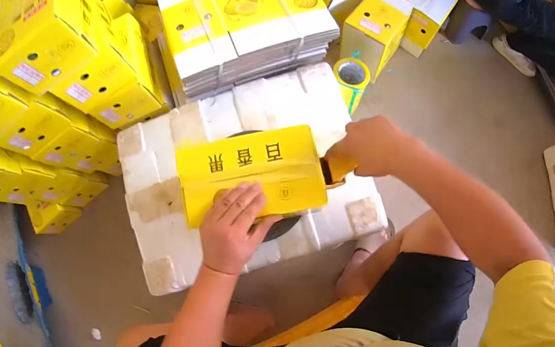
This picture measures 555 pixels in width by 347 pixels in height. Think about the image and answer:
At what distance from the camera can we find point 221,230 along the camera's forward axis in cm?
47.1

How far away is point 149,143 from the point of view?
724 millimetres

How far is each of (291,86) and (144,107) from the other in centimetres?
35.9

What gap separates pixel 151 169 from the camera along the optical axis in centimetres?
70.7

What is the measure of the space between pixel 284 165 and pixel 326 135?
0.20 m

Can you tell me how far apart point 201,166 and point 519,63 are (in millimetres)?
1276

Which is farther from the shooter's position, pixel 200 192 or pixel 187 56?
pixel 187 56

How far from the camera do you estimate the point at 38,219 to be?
0.82 meters

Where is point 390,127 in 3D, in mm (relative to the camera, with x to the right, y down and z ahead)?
(165, -70, 432)

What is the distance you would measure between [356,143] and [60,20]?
19.61 inches

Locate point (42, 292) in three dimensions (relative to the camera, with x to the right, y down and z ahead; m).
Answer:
(-0.954, 0.447, 0.925)

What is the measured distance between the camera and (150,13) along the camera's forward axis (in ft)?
3.10

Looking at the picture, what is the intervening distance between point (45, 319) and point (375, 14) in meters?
1.61

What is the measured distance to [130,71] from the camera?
0.58 metres

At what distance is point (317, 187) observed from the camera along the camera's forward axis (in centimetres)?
51.3

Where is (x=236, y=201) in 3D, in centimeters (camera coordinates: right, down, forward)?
(-6.5, 4.4, 49.2)

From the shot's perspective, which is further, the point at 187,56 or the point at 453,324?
the point at 187,56

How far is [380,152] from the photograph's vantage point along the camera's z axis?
0.42 metres

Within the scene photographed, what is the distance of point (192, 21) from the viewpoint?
2.152 ft

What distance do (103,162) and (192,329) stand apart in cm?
64.8
